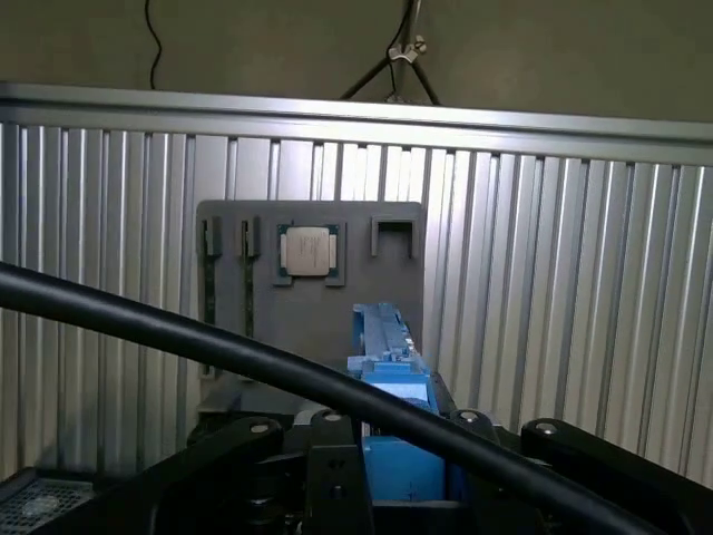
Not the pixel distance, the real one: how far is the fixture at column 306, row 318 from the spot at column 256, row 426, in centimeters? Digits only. 29.7
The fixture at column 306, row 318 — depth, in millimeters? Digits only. 401
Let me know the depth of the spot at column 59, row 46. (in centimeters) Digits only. 125.5
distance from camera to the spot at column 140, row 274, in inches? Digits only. 16.2
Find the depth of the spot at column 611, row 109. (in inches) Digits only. 49.1
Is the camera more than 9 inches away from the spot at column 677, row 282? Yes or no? Yes
